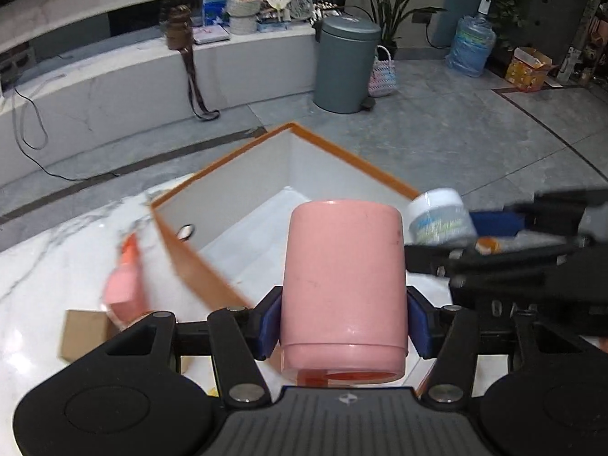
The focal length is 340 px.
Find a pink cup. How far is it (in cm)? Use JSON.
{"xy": [344, 287], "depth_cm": 11.7}
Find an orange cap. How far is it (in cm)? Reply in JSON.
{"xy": [130, 255], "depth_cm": 34.4}
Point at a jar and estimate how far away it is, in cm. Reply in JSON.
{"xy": [439, 219], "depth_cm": 18.0}
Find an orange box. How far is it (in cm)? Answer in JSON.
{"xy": [201, 269], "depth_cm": 26.9}
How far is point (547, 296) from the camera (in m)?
0.100
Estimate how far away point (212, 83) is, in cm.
123.1
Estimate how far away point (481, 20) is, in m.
1.893
